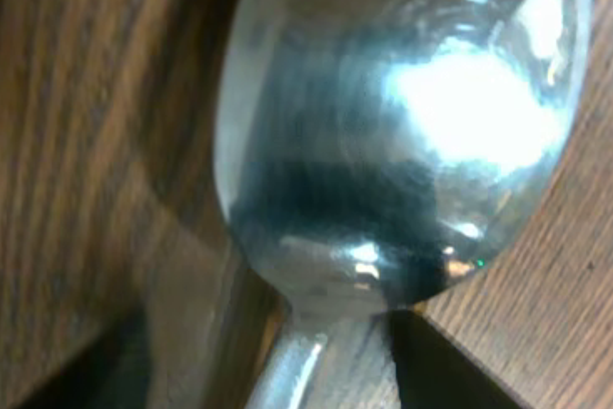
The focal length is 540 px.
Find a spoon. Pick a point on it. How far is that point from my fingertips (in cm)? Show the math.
Where the fingertips would meet: pixel (267, 338), depth: about 9.5 cm
Spoon: pixel (405, 67), depth: about 6.3 cm
Ahead = object depth - fingertip depth = 6.3 - 9.5 = -3.2 cm
Right of the fingertips: about 1.6 cm
Down from the fingertips: about -4.3 cm
Total distance = sqrt(ahead^2 + right^2 + down^2) = sqrt((-3.2)^2 + 1.6^2 + (-4.3)^2) = 5.6 cm
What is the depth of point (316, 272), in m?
0.072
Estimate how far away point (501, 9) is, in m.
0.061
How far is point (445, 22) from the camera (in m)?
0.061
